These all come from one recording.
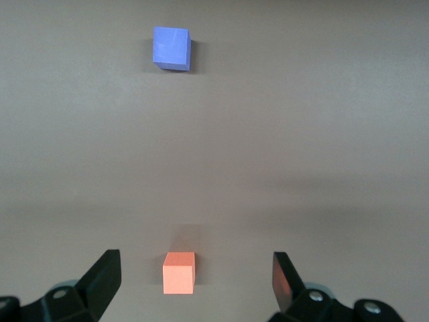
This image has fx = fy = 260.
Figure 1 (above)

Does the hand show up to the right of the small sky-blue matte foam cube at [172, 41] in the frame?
Yes
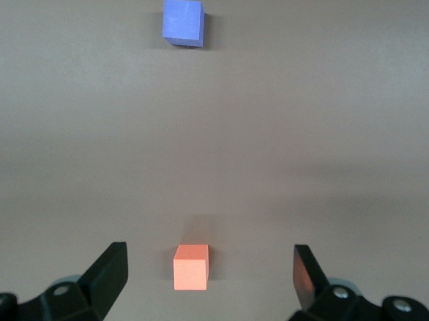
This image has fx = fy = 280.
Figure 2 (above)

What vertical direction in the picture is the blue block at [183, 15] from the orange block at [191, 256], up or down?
Up
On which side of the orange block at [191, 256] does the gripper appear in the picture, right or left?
Right
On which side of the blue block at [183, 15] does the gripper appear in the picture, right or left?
Right
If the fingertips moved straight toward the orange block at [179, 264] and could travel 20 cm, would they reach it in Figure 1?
No
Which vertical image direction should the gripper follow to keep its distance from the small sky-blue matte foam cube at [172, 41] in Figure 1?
Down
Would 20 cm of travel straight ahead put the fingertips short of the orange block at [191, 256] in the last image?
Yes
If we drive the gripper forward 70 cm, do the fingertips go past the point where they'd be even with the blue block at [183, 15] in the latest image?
Yes
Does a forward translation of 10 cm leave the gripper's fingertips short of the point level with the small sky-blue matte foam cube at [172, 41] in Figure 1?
Yes
